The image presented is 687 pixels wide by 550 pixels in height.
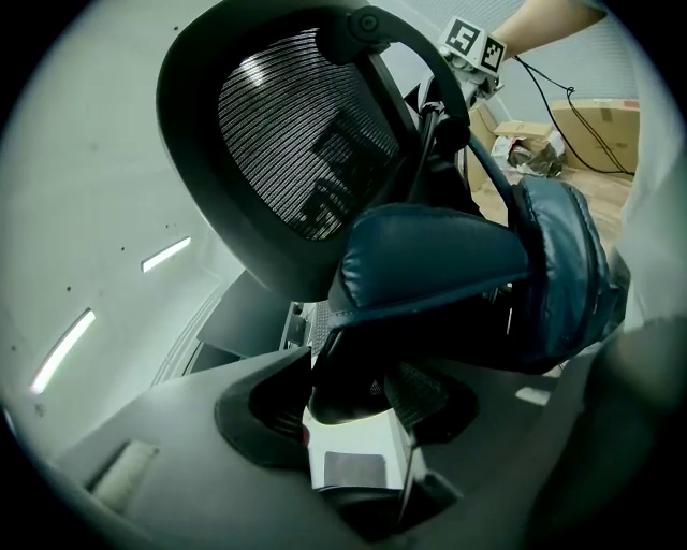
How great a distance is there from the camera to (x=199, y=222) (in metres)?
2.756

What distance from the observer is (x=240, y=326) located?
21.25 inches

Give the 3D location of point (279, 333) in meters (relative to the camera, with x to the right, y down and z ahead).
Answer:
(-0.266, 0.251, 0.607)

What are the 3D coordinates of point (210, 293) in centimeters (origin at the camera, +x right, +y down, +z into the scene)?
(-304.1, 50.0, 303.5)

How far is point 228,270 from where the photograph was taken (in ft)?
11.111

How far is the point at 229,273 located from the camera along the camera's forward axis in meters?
3.421

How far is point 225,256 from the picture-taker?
3.239 m

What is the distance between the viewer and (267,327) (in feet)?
1.981

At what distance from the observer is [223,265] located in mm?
3323

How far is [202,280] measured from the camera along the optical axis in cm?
305.4
